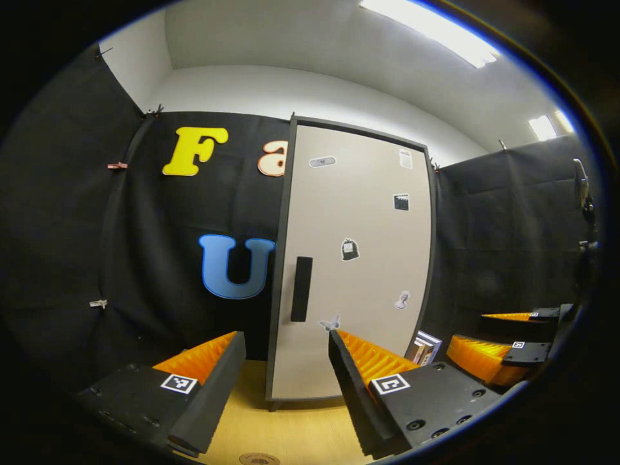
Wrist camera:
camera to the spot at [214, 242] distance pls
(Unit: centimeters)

In this image, the depth of the spot at [214, 242] is roughly 80.0 centimeters.

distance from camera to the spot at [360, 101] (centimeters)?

The spot at [360, 101] lies at roughly 132.6 centimeters from the camera.

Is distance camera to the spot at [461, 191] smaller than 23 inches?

No

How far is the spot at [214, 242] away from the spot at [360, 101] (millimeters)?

The Euclidean distance from the spot at [214, 242] to the spot at [360, 101] measures 1599 millimeters.

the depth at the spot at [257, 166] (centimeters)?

The depth of the spot at [257, 166] is 90.4 centimeters.

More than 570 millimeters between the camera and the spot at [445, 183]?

Yes

